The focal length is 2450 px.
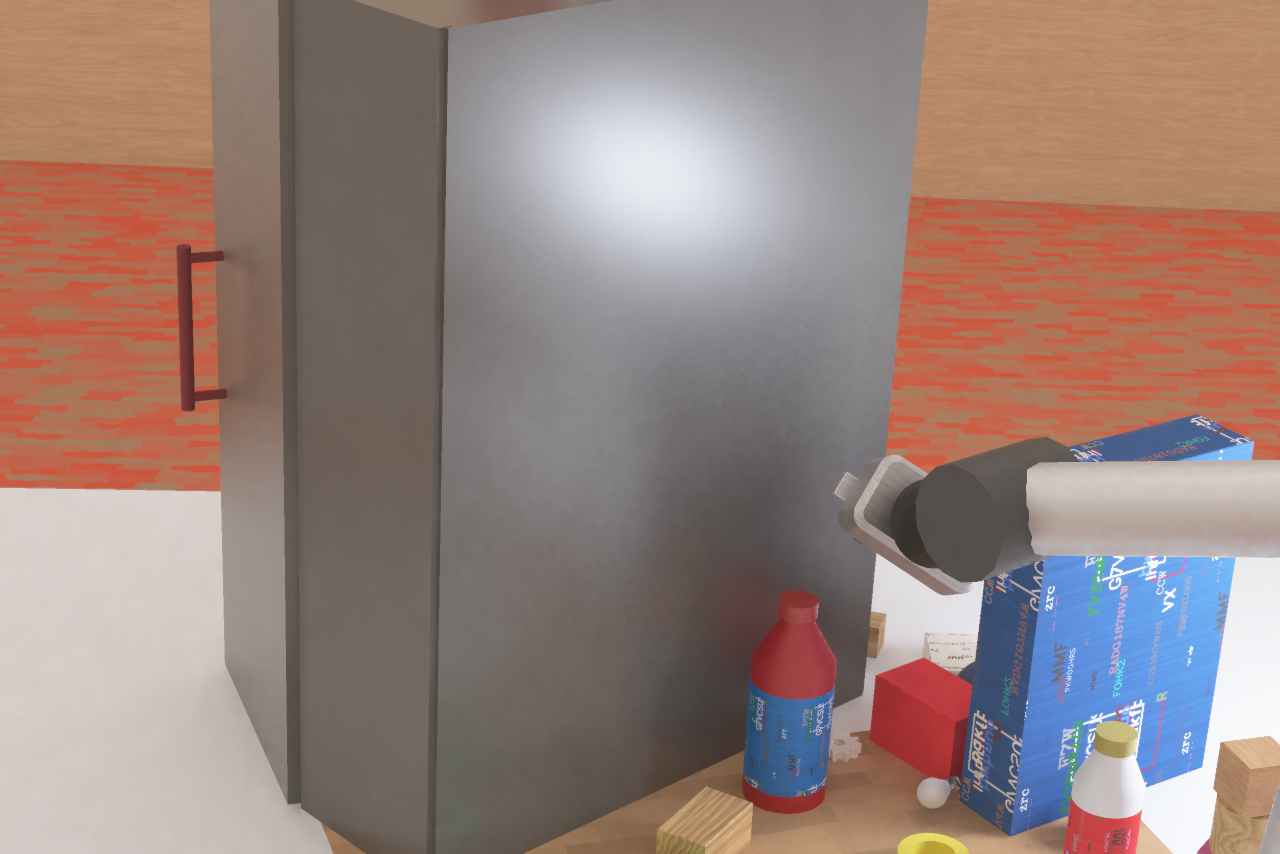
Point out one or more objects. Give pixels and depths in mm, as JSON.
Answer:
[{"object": "box", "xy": [922, 717], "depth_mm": 1937}, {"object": "bulb", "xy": [936, 791], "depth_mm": 1892}]

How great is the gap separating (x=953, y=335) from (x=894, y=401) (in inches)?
14.63

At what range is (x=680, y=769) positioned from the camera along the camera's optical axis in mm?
1921

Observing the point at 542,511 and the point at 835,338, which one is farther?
the point at 835,338

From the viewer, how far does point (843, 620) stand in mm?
2011

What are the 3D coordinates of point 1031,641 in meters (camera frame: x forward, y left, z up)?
(1.807, -0.289, -0.158)

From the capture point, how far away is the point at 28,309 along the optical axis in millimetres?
4546

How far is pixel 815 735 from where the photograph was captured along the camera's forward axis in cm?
186.7

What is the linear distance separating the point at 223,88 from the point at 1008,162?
377.3 centimetres

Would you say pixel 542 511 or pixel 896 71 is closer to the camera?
pixel 542 511

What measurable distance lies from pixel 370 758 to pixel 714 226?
0.458 meters

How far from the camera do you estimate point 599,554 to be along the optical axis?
1.772 meters

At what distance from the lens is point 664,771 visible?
1.908 metres

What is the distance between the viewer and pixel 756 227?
5.831 feet

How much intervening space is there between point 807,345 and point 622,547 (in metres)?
0.219

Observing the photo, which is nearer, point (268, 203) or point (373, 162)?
point (373, 162)

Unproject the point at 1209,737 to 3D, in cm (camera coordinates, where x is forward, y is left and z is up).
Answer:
(202.7, -47.2, -25.7)

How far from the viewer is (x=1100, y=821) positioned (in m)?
1.750
